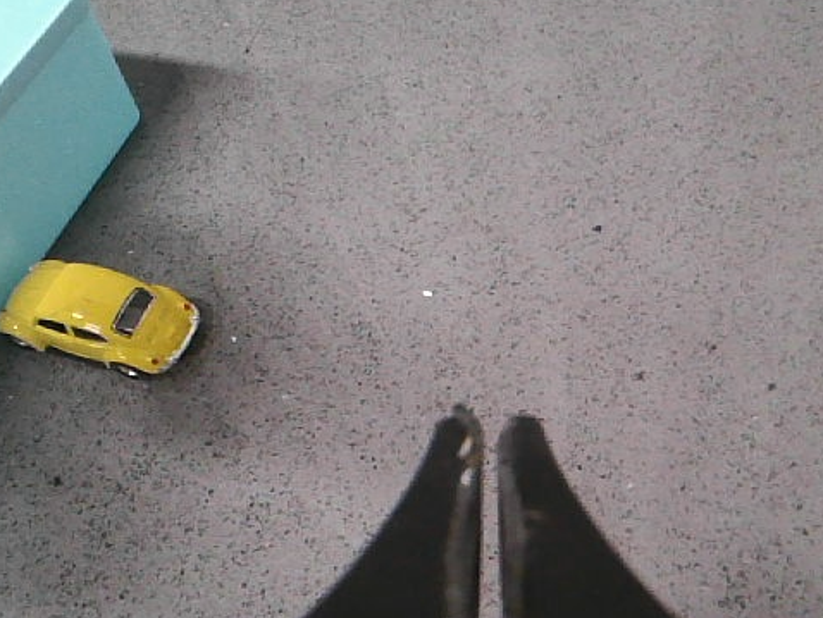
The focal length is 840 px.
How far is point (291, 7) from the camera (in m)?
0.614
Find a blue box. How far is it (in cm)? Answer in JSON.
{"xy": [30, 104], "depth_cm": 46.0}
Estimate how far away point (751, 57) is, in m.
0.527
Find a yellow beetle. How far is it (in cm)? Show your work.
Location: (90, 310)
Edge pixels: (13, 292), (189, 342)
Span in pixels = √((189 − 13)² + (342 − 292)²) = 183 px
Real span ≈ 9.9 cm
Distance from the camera = focal length × real span ÷ span in pixels = 840 × 9.9 ÷ 183 = 45.4 cm
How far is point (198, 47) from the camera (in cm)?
60.0
